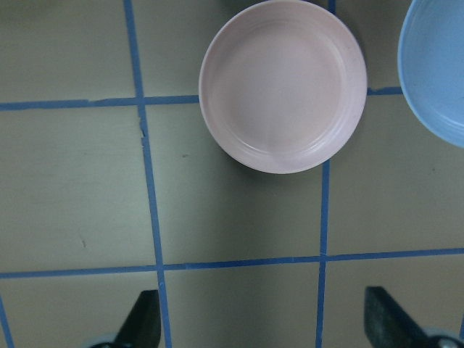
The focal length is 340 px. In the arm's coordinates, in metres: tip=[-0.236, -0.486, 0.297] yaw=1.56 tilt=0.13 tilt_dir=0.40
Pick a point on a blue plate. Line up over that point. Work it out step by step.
Blue plate: pixel (431, 50)
Spot straight below the gripper: (232, 164)
Error right in the image ~ 0.246 m
Error up in the image ~ 0.142 m
Image right, in the arm's axes = (cos(yaw), sin(yaw)) = (cos(1.56), sin(1.56)) = (0.011, 1.000)
Image up, in the arm's axes = (-sin(yaw), cos(yaw)) = (-1.000, 0.011)
Move = error right * image right + error up * image up = 0.246 * (0.011, 1.000) + 0.142 * (-1.000, 0.011) = (-0.139, 0.248) m
Target = tip + move = (-0.236, -0.486) + (-0.139, 0.248) = (-0.375, -0.238) m
Distance to move = sqrt((-0.139)**2 + 0.248**2) = 0.284 m
Lined up before moving (within 0.02 m)? 0.284 >= 0.02, so no
